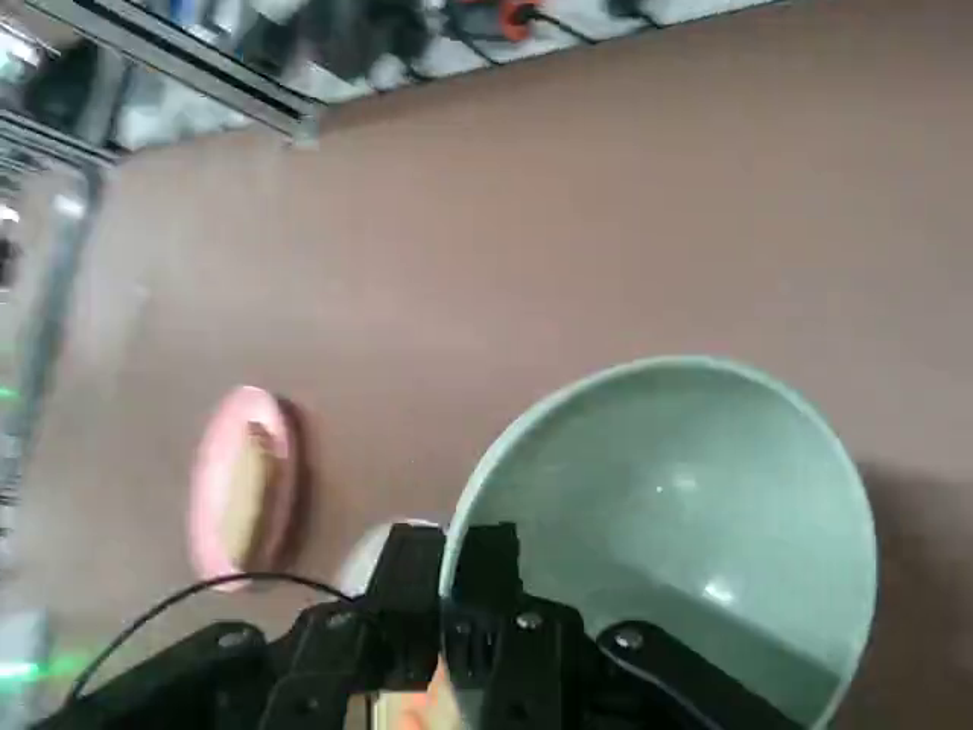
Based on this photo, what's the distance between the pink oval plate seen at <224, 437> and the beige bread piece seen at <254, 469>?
about 14.0 centimetres
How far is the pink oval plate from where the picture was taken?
about 61.8 centimetres
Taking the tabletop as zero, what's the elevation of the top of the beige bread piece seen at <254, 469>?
about 3.9 centimetres
